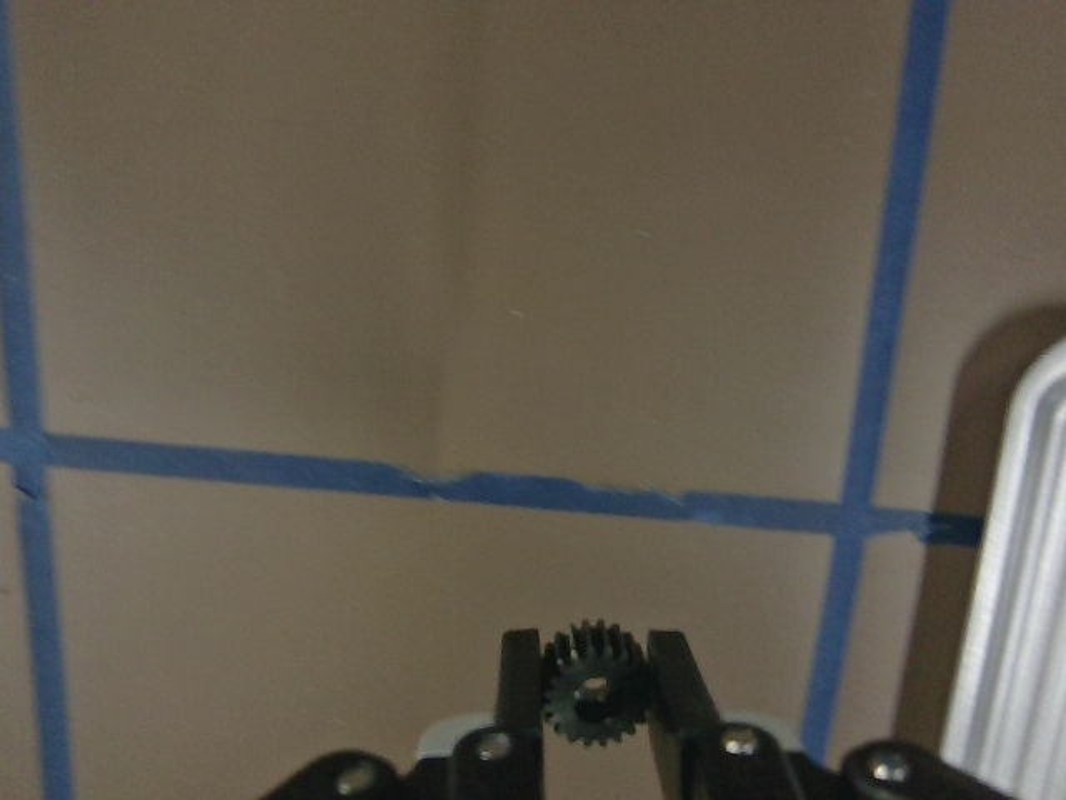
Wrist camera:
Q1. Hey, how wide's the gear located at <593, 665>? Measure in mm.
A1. 18 millimetres

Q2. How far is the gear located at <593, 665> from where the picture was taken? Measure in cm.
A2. 13.7 centimetres

